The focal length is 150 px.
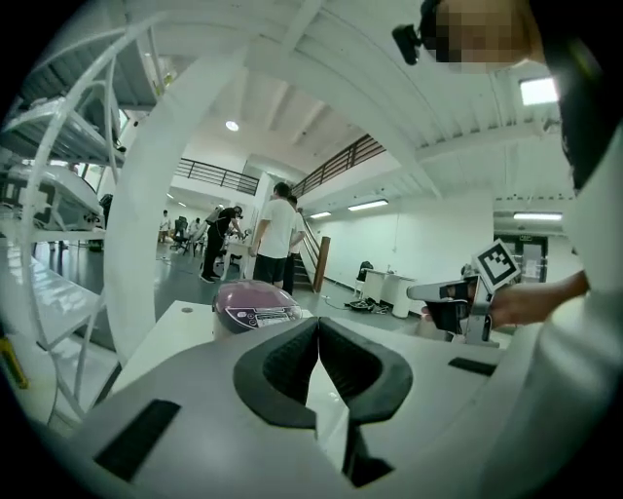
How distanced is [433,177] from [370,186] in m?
1.203

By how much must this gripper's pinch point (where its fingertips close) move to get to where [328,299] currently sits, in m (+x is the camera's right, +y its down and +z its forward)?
(0.261, 0.990, 2.727)

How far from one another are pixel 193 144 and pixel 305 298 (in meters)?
7.610

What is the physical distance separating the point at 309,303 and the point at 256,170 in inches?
280.51

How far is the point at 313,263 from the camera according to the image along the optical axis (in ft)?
11.728

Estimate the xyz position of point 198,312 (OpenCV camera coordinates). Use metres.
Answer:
(-0.572, 0.316, 0.569)

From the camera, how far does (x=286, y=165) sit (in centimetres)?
700.1

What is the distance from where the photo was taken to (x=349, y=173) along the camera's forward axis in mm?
2922

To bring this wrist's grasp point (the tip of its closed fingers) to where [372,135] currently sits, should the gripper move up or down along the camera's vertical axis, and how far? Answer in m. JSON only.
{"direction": "up", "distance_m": 1.405}

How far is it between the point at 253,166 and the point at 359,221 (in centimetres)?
590.6

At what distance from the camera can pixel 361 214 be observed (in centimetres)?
417.0

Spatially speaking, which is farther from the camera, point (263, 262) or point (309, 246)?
point (309, 246)

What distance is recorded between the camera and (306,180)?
543.0cm

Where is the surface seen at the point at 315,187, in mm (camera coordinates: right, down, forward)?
(23, -1808, 4206)

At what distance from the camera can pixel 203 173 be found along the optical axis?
5046 mm

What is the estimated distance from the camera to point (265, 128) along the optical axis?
19.096 ft

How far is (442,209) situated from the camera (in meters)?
2.292

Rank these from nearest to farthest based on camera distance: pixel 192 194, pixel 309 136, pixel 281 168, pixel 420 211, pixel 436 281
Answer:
1. pixel 436 281
2. pixel 420 211
3. pixel 192 194
4. pixel 309 136
5. pixel 281 168

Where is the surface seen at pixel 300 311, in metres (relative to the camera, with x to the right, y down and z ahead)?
(-0.045, 0.192, 0.419)

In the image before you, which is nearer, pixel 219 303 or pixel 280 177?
pixel 219 303

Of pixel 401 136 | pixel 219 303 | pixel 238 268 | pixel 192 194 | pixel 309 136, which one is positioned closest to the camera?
pixel 219 303

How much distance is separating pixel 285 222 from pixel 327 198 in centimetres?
249.8

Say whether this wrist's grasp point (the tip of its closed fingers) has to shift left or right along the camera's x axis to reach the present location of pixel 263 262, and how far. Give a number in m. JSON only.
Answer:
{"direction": "left", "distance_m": 0.624}

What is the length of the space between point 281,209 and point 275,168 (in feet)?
21.474

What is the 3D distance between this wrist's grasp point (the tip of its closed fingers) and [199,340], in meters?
0.595

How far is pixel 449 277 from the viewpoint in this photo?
2.031 meters

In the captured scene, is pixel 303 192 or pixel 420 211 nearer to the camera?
pixel 420 211
